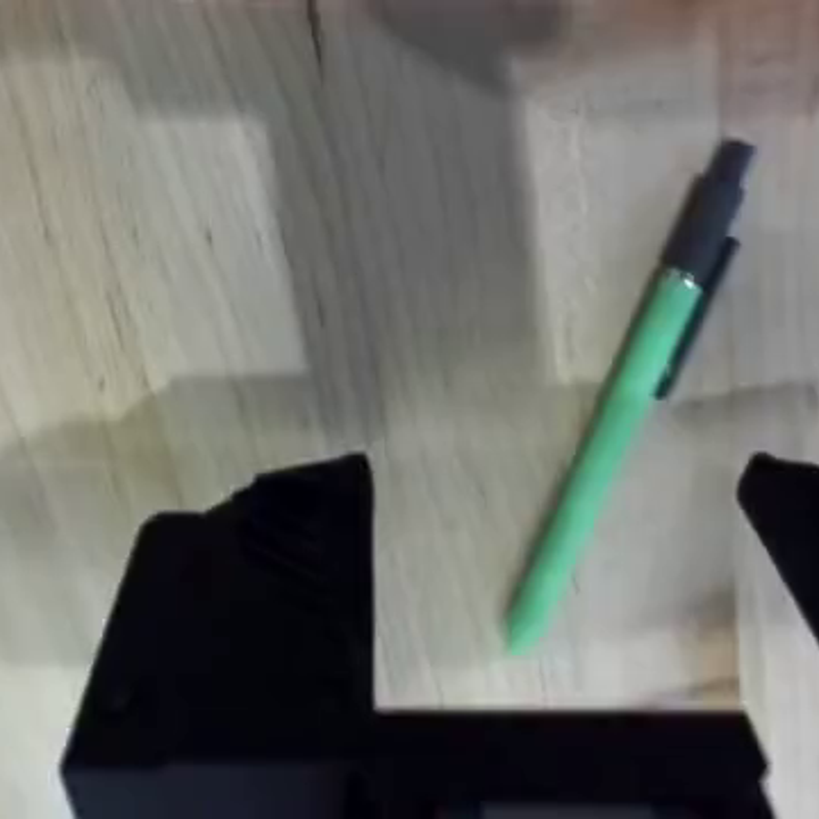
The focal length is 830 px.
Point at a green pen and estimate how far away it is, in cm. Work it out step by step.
Location: (701, 249)
Opposite edges: (518, 651), (747, 143)
Size in pixels = sqrt((747 - 518)^2 + (651 - 143)^2) = 557 px
Physical size: about 14.6 cm
Distance = focal length * physical size / size in pixels = 830 * 14.6 / 557 = 21.8 cm
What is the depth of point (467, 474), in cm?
22.4
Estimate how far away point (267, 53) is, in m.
0.183
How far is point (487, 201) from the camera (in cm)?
19.9
